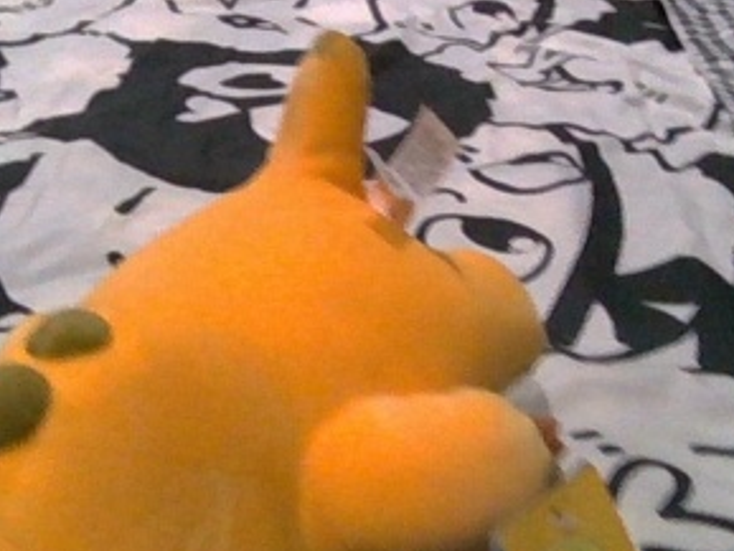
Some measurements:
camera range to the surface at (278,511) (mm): 259
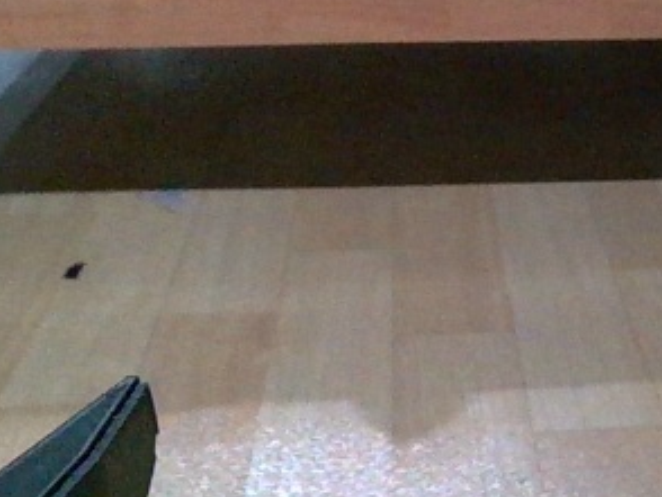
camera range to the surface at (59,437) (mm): 94
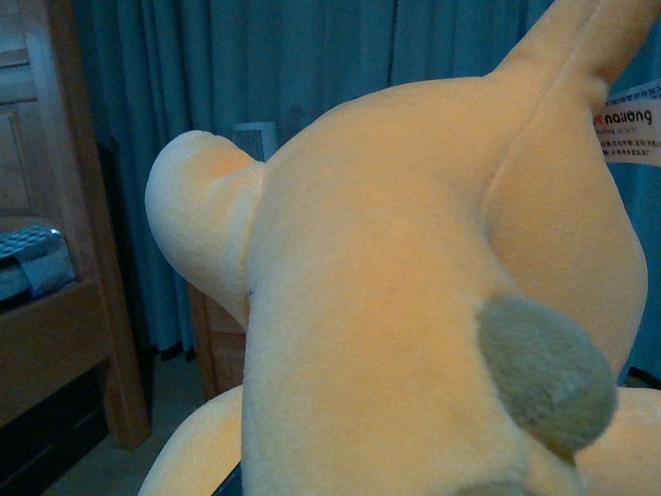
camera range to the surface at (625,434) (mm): 107
